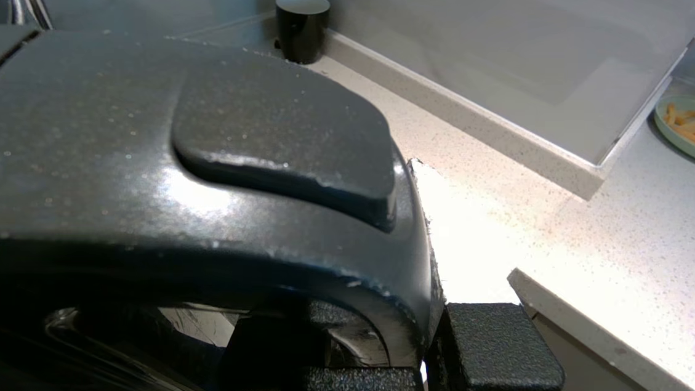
1. Depth-wise, which is further back, the spot at pixel [378, 51] or the spot at pixel [534, 145]? Answer in a sentence.
Comparing how far the spot at pixel [378, 51] and the spot at pixel [534, 145] are from the camera, the farther is the spot at pixel [378, 51].
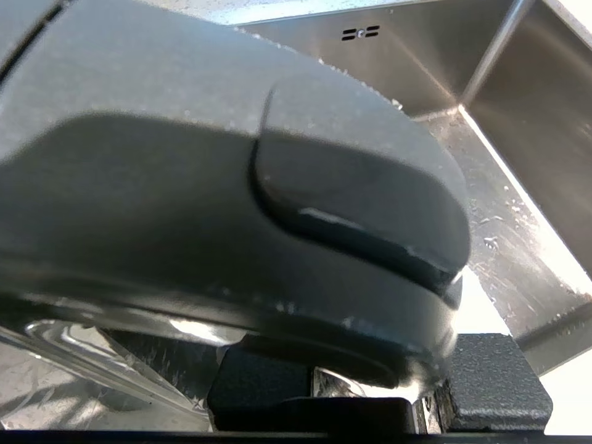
2. Depth-wise, which is further back, the spot at pixel [573, 210] or the spot at pixel [302, 41]? Answer in a sentence.
Comparing how far the spot at pixel [573, 210] and the spot at pixel [302, 41] are from the camera, the farther is the spot at pixel [573, 210].
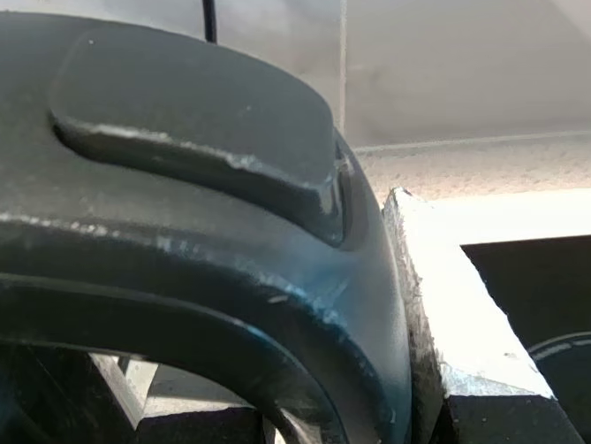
3. Depth-wise, which is further back, the spot at pixel [412, 119] or the spot at pixel [346, 8]? Answer in a sentence.
Comparing how far the spot at pixel [412, 119] and the spot at pixel [346, 8] are from the camera, the farther is the spot at pixel [412, 119].
